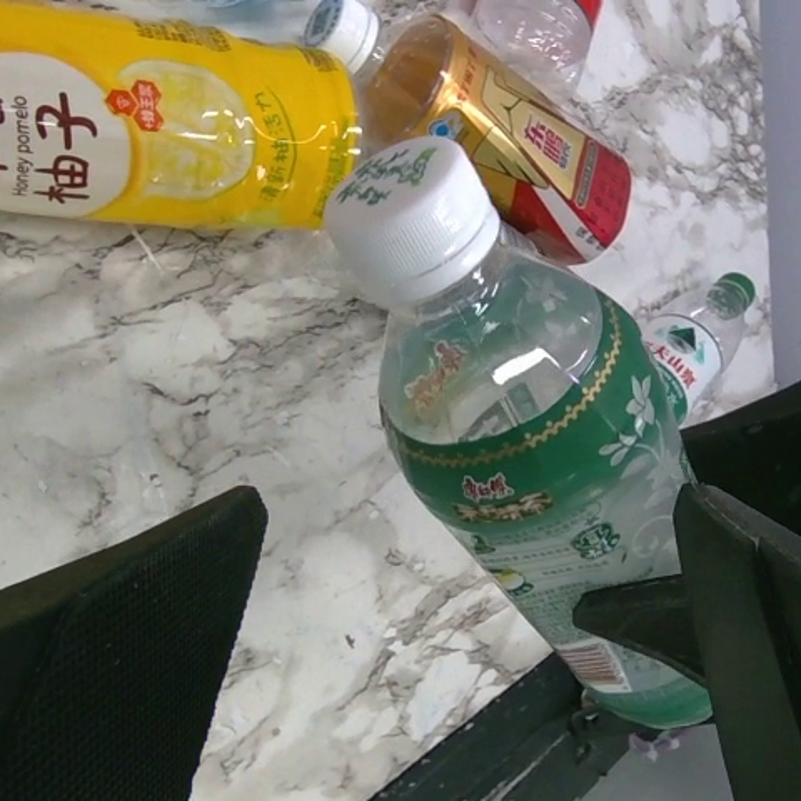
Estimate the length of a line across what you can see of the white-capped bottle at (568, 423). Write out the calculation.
Physical span ≈ 5.9 cm
Edge pixels: (416, 490), (658, 385)
Apparent span = √((658 - 416)² + (490 - 385)²) = 264 px
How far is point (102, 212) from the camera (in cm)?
23.0
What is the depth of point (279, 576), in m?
0.34
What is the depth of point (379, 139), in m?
0.32
